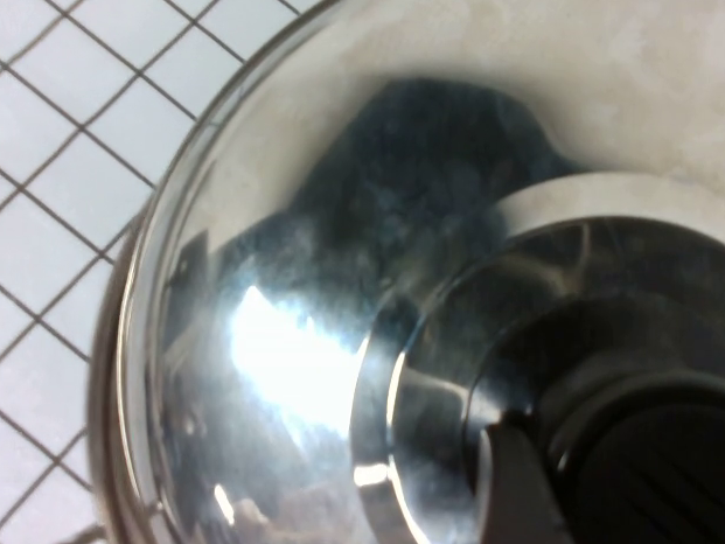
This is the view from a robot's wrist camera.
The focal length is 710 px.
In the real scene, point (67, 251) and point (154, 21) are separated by 12.5 cm, point to point.
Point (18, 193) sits 32.9 cm from the camera.
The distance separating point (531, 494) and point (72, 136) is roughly 30.9 cm.
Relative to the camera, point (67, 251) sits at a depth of 32.4 cm.
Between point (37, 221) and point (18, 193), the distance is 1.7 cm.
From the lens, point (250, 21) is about 36.5 cm away.
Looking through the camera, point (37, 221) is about 32.6 cm away.
